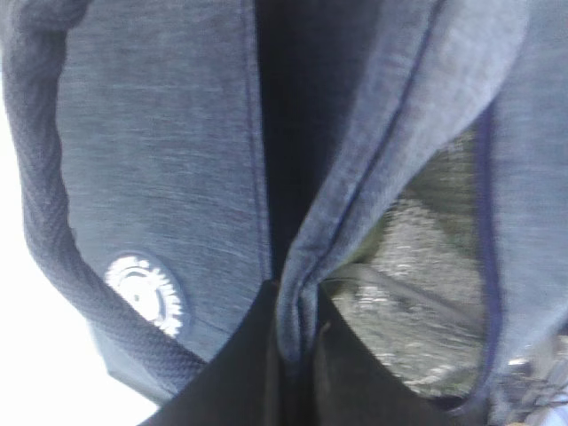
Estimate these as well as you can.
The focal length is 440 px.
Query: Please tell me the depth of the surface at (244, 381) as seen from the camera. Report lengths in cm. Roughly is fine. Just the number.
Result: 7
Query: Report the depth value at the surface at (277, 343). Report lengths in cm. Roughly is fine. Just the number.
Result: 9
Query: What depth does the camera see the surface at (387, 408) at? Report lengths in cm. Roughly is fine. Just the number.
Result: 6
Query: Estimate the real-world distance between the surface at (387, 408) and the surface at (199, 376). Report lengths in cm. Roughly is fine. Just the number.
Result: 3
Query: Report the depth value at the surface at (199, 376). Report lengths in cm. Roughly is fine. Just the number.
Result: 7
